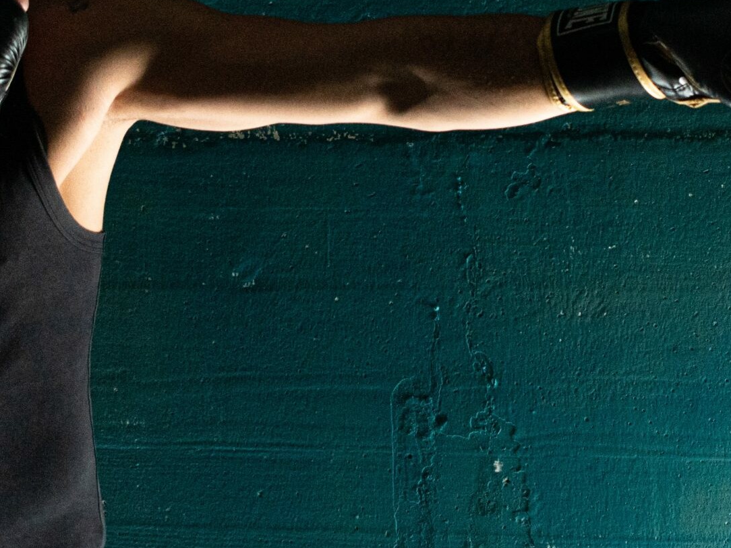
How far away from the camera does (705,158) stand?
210 cm

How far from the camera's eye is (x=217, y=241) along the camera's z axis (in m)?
2.20

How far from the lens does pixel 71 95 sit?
1537 mm

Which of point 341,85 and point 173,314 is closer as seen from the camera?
point 341,85

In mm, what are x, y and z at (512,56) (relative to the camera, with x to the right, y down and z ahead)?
(176, -262, 1510)

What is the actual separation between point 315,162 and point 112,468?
2.19 ft

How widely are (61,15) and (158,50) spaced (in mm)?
140

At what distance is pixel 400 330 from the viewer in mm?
2175

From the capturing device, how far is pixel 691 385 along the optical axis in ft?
6.99

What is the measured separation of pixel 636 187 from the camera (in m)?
2.12

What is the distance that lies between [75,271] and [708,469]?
44.7 inches

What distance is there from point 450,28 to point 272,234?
734mm

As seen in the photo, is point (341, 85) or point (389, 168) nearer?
point (341, 85)

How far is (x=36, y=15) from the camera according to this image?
63.6 inches

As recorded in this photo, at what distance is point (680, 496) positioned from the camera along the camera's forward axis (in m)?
2.14

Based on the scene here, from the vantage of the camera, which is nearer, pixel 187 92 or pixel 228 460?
pixel 187 92

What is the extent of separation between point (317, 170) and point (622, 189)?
516 millimetres

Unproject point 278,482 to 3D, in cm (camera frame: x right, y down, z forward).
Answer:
(-16, 37, 222)

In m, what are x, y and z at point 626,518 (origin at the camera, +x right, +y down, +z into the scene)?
(0.44, 0.41, 2.16)

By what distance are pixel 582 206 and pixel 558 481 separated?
47cm

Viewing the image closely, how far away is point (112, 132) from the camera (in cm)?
167
